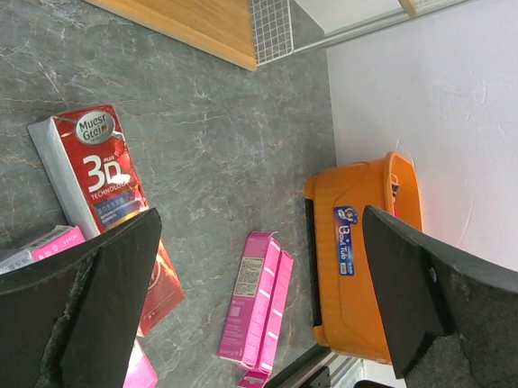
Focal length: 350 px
Compared to the pink carton at x=242, y=336, which way vertically is the red carton at x=80, y=144 in the image, down or up?
Answer: Up
Which horizontal direction does the red carton at x=80, y=144 take toward the pink carton at x=242, y=336 in this image, right or left?
Answer: Right
To get to the pink carton at x=242, y=336, which way along the depth axis does the red carton at x=80, y=144 move, closer to the camera or farther from it?
Answer: Farther
